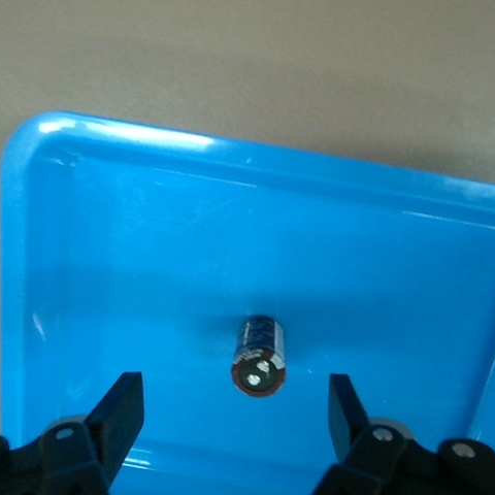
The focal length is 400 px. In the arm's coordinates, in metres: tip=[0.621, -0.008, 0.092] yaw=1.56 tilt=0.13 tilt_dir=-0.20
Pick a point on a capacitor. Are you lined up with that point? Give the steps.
Capacitor: pixel (259, 356)
Where the gripper would land: (243, 344)
Gap right in the image ≈ 0.009 m
Gap up in the image ≈ -0.004 m
Image right, in the arm's axes = (cos(yaw), sin(yaw)) = (cos(1.56), sin(1.56)) = (0.011, 1.000)
Image up, in the arm's axes = (-sin(yaw), cos(yaw)) = (-1.000, 0.011)
Move = gap right · image right + gap up · image up = 0.009 · (0.011, 1.000) + (-0.004) · (-1.000, 0.011) = (0.004, 0.009) m
Target = tip + move = (0.621, -0.008) + (0.004, 0.009) = (0.625, 0.001) m
Length of the move = √(0.004² + 0.009²) = 0.010 m
Lined up (within 0.02 m)? 0.010 < 0.02, so yes
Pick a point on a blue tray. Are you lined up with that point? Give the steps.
Blue tray: pixel (134, 249)
Where the gripper would land: (243, 344)
Gap right in the image ≈ -0.069 m
Gap up in the image ≈ 0.046 m
Image right, in the arm's axes = (cos(yaw), sin(yaw)) = (cos(1.56), sin(1.56)) = (0.011, 1.000)
Image up, in the arm's axes = (-sin(yaw), cos(yaw)) = (-1.000, 0.011)
Move = gap right · image right + gap up · image up = -0.069 · (0.011, 1.000) + 0.046 · (-1.000, 0.011) = (-0.047, -0.068) m
Target = tip + move = (0.621, -0.008) + (-0.047, -0.068) = (0.574, -0.076) m
Length of the move = √((-0.047)² + (-0.068)²) = 0.083 m
Lined up (within 0.02 m)? 0.083 ≥ 0.02, so no
